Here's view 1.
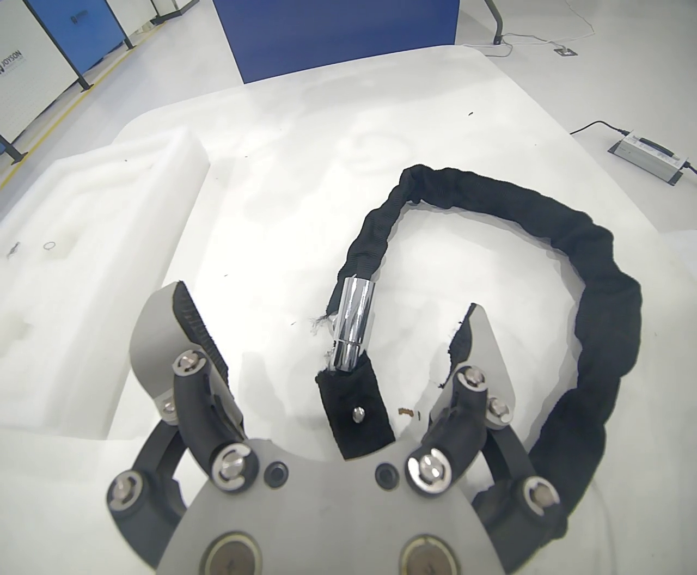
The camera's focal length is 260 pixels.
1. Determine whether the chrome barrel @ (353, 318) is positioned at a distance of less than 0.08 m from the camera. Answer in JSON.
{"estimate": false}
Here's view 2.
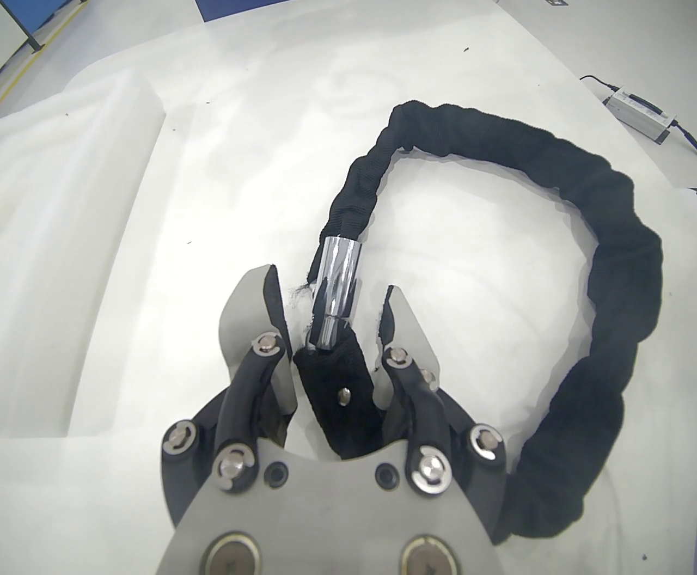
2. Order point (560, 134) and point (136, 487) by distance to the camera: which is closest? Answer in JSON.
{"estimate": "point (136, 487)"}
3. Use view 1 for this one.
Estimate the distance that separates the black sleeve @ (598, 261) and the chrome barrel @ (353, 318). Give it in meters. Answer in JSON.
{"estimate_m": 0.151}
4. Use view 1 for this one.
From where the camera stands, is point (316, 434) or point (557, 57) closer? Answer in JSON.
{"estimate": "point (316, 434)"}
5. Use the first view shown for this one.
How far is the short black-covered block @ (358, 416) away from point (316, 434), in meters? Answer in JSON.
{"estimate_m": 0.030}
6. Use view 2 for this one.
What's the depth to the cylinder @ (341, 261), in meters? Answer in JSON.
{"estimate_m": 0.113}
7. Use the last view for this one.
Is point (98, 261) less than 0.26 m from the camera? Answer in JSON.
{"estimate": true}
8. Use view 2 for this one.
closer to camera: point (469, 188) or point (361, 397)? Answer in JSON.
{"estimate": "point (361, 397)"}
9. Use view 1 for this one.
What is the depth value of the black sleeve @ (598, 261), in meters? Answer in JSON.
{"estimate_m": 0.146}
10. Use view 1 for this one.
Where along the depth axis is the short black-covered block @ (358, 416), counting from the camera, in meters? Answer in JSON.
{"estimate_m": 0.128}
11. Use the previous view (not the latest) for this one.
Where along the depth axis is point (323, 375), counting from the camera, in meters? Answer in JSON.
{"estimate_m": 0.139}
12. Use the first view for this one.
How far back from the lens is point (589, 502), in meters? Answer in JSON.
{"estimate_m": 0.105}
